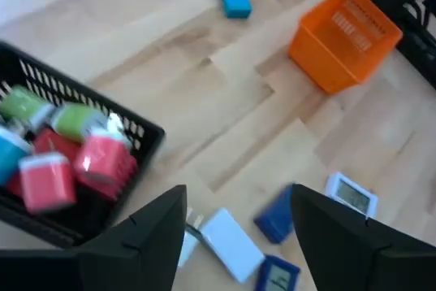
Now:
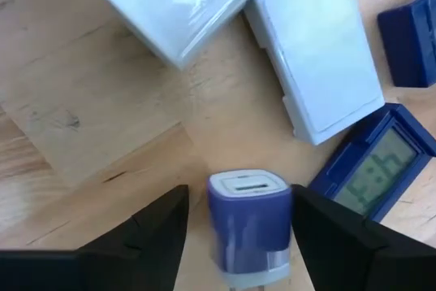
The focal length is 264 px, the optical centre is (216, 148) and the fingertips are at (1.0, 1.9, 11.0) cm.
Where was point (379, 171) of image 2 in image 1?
[279, 288]
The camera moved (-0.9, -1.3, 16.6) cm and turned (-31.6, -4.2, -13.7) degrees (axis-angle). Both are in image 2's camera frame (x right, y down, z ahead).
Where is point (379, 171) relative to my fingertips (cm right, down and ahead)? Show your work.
Same point in image 1: (279, 288)
Lens distortion: small
With the camera's turn undone = (279, 288) rotated by (31.6, 4.2, 13.7) degrees = (276, 145)
Shift in x = 276 - 379 = -103 px
Pixels from centre = 276 - 216 = 60 px
Depth = (focal length * move right - pixels from centre * move ahead) / shift = (264 * (-0.9) - 60 * 16.6) / (-103) = (-237.6 - 996) / (-103) = -1233.6 / (-103) = 12.0 cm
Right of the camera = (x - centre x) * depth / focal length = (379 - 216) * 12.0 / 264 = 7.4 cm
Down from the camera = (y - centre y) * depth / focal length = (171 - 148) * 12.0 / 264 = 1.0 cm
From the fingertips = (right, down, depth) - fingertips = (7.4, 1.0, 12.0) - (1.0, 1.9, 11.0) = (6.4, -0.9, 1.0) cm
Between the fingers? no
